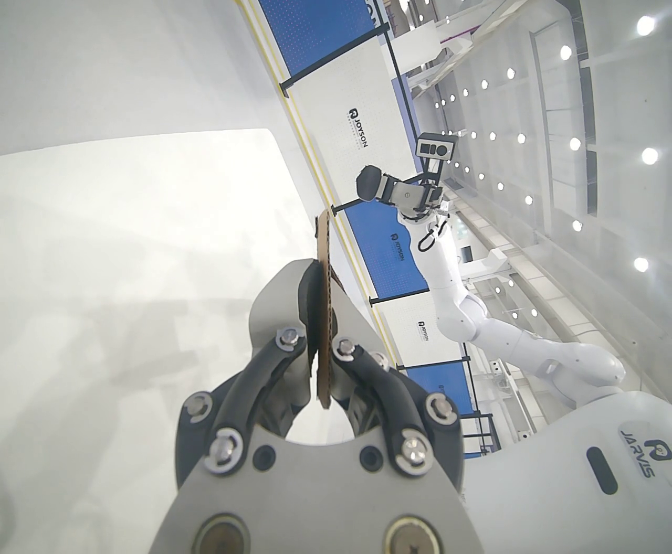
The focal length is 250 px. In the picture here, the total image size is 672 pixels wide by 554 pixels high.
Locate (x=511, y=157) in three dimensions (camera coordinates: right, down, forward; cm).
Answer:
(415.2, -271.7, 523.8)

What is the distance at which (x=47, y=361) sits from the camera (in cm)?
16.2

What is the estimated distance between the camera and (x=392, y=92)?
8.100 feet

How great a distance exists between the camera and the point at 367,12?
7.124 feet

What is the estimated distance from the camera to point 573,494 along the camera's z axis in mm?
321

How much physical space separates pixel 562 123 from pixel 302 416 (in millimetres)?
6012

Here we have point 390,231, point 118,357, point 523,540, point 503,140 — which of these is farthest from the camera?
point 503,140

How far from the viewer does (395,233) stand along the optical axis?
3273mm

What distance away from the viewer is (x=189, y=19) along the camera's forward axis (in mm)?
1415

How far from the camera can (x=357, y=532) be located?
45 mm

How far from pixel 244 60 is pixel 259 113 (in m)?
0.50

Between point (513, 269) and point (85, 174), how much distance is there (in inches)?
286.35

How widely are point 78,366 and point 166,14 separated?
1.98 meters

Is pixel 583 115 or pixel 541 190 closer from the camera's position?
pixel 583 115

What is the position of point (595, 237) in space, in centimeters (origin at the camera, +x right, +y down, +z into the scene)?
(468.0, -74.8, 395.1)

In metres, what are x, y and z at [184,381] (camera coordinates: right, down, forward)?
(-0.144, 0.104, 0.259)

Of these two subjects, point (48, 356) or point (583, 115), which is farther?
point (583, 115)

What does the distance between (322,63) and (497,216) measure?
5.86m

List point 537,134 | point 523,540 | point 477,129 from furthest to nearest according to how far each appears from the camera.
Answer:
1. point 477,129
2. point 537,134
3. point 523,540

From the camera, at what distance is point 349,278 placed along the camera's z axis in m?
3.19

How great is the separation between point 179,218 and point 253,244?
0.487 feet

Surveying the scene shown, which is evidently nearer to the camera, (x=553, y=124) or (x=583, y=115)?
(x=583, y=115)

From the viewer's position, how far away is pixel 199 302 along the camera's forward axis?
0.30 meters
